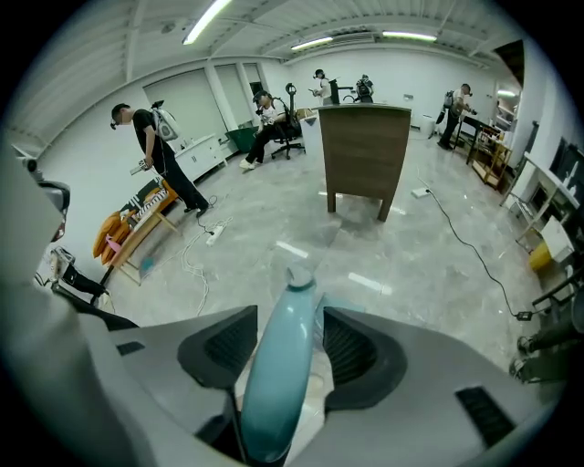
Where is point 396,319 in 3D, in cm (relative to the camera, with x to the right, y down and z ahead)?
(53.8, 40.0, 54.4)

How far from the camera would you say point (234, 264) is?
1.010m

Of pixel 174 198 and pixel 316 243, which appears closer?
pixel 316 243

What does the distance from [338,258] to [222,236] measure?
3.458ft

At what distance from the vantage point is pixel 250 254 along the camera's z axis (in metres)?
1.033

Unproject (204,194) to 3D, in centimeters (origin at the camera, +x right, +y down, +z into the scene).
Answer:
(-145.6, -78.7, 205.8)

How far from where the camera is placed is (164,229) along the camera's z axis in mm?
1726

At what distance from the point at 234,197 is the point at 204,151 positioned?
1.742m

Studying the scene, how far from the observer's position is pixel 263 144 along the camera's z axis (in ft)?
6.479

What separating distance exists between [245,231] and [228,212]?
1.566 feet

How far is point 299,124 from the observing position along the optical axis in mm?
1780

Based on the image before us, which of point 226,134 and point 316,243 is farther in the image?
point 226,134

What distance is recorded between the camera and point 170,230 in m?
1.644

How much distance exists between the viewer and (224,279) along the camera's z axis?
37.18 inches

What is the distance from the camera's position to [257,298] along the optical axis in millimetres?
805

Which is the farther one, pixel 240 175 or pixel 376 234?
pixel 240 175

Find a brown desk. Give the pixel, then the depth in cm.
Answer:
(365,150), 62.1 cm

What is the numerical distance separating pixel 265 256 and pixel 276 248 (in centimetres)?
10.6
